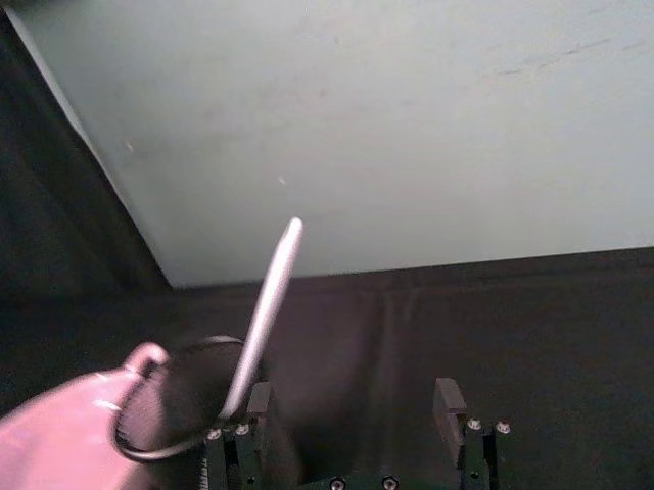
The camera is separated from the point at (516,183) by 697 millimeters.
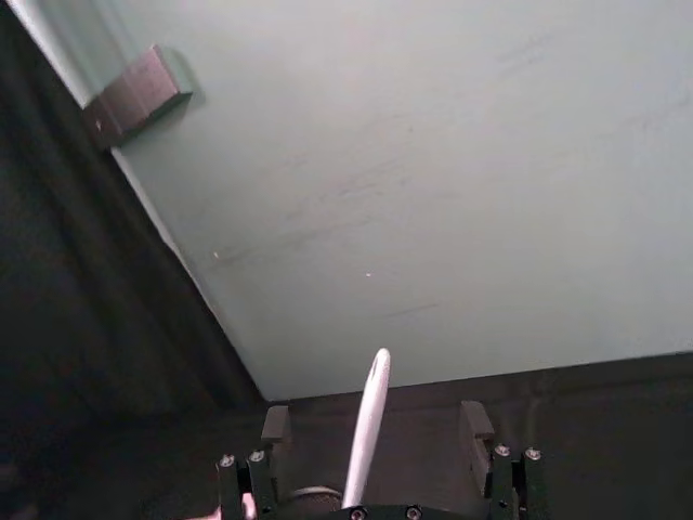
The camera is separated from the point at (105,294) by 907 millimeters.
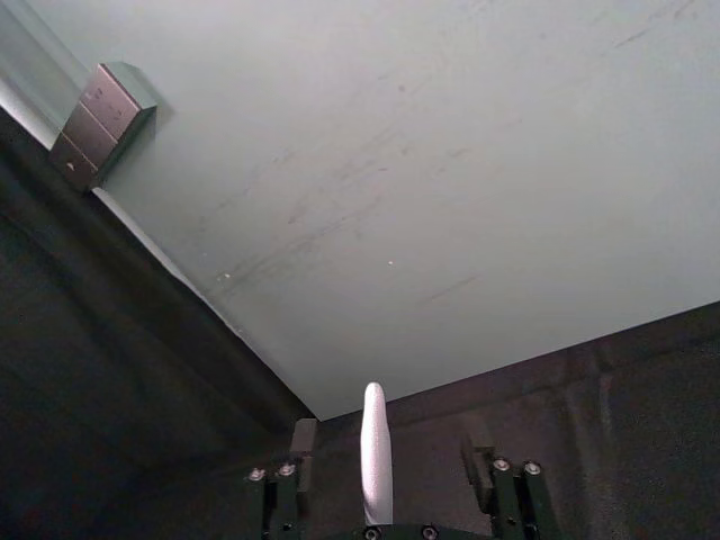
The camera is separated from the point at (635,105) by 535 millimeters.
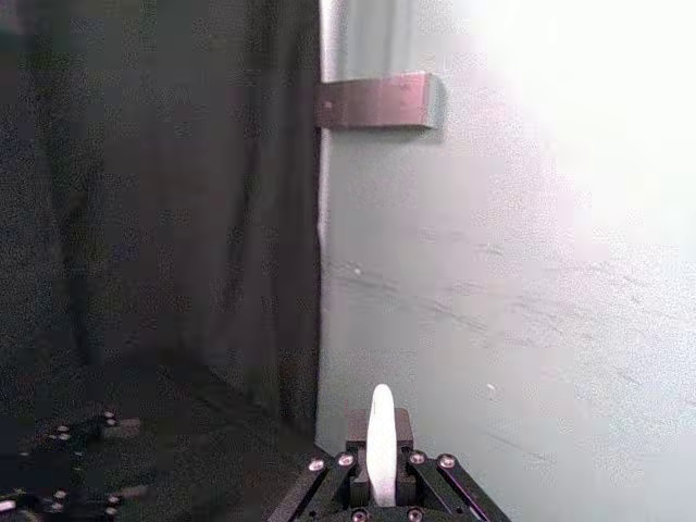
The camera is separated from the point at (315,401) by 1058 millimeters.
